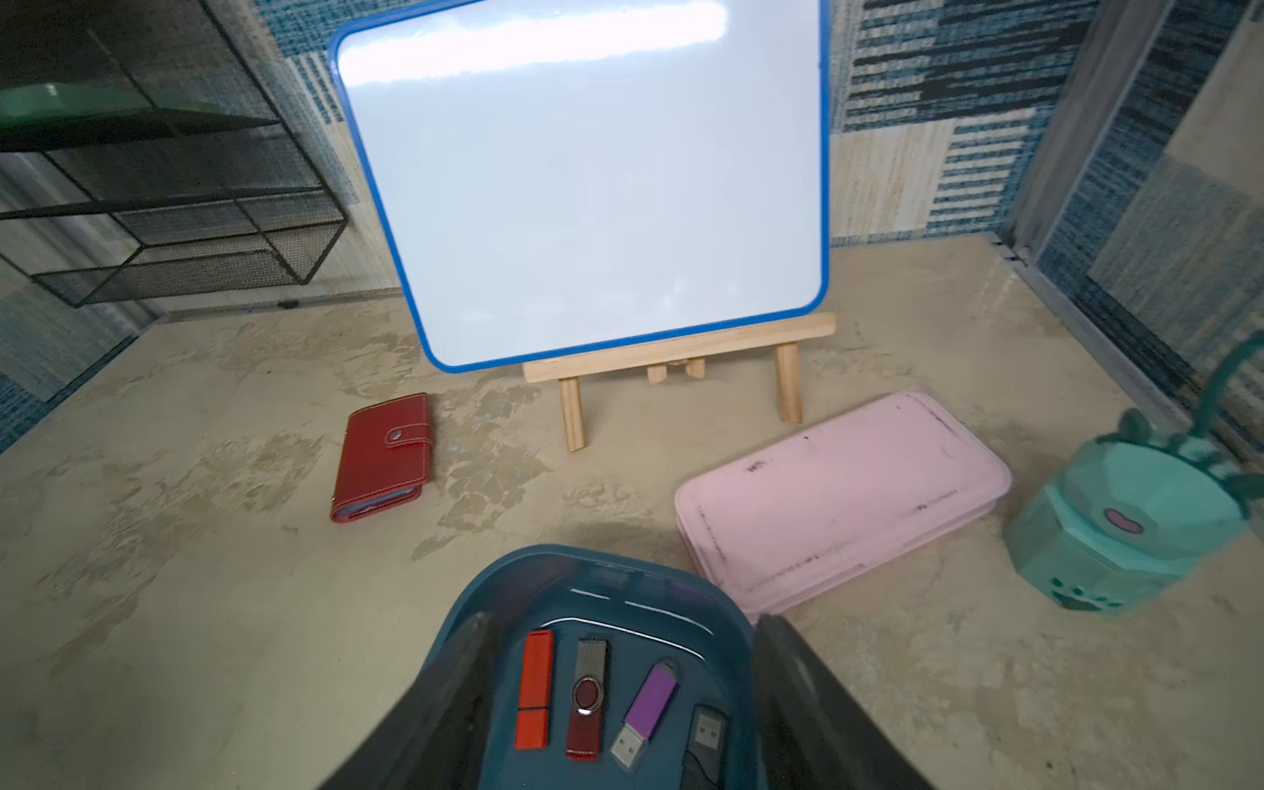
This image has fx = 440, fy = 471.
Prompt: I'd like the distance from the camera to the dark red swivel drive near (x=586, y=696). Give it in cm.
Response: The dark red swivel drive near (x=586, y=696) sits about 24.9 cm away.

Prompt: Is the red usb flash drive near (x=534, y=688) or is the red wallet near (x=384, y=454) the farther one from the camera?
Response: The red wallet is further.

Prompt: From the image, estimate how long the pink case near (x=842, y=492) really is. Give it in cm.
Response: I make the pink case near (x=842, y=492) about 20.5 cm.

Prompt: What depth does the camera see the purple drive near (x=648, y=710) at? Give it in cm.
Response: It's about 24.3 cm away.

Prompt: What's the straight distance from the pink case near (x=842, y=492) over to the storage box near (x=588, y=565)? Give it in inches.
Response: They're about 6.6 in apart.

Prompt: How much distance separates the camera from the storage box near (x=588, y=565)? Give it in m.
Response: The depth is 0.249 m.

